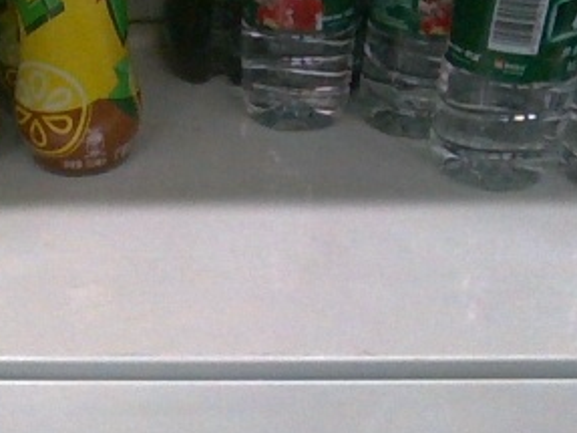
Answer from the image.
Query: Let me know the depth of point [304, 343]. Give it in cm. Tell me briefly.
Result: The range from the camera to point [304, 343] is 32.3 centimetres.
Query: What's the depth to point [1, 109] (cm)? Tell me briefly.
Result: The range from the camera to point [1, 109] is 43.5 centimetres.
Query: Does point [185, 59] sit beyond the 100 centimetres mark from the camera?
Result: No
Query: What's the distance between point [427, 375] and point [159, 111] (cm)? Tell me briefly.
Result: Point [427, 375] and point [159, 111] are 25.3 centimetres apart.
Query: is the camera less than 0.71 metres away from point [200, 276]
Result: Yes
